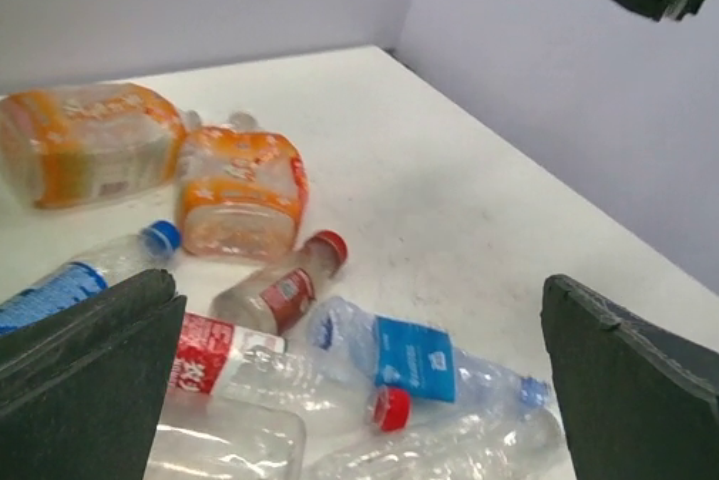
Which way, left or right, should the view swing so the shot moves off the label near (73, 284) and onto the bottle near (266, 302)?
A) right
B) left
A
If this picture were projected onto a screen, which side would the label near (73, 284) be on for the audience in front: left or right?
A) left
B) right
A
